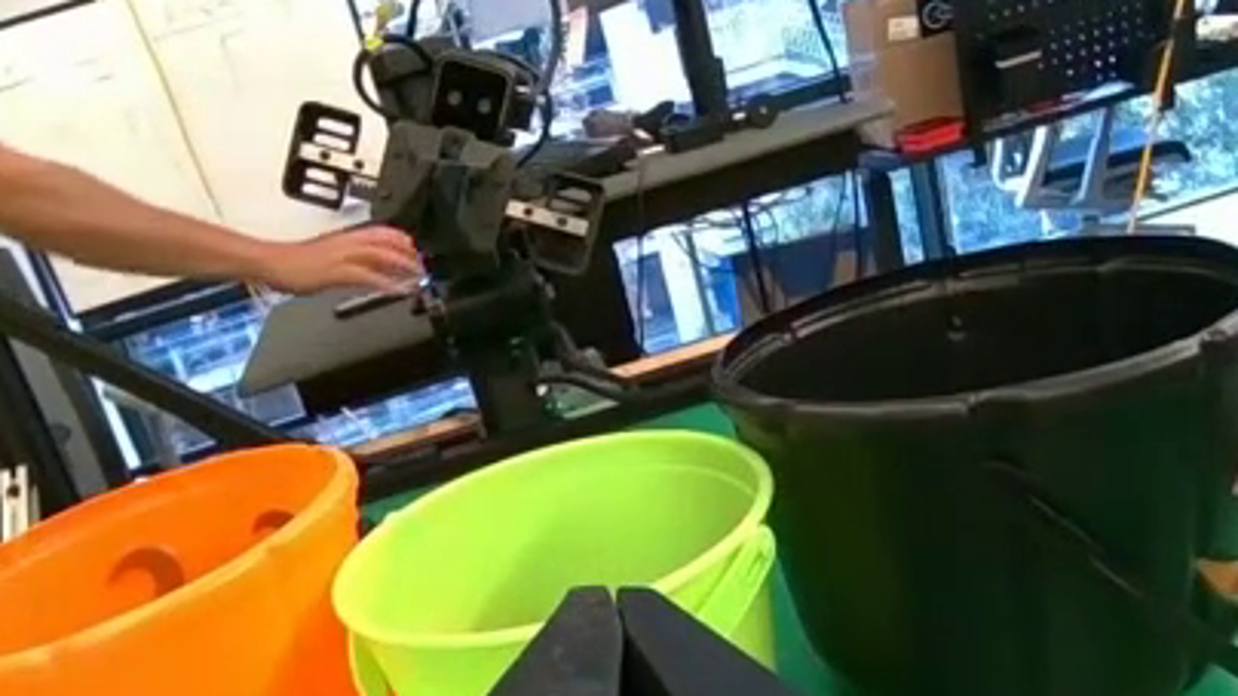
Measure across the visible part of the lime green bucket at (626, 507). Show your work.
Actual size ≈ 12.3 cm
Edge pixels: (350, 637), (768, 529)
Size in the image = √((768 - 350)² + (637 - 529)²) = 432 px
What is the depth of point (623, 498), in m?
0.387
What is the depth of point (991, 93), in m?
2.136
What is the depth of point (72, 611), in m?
0.431
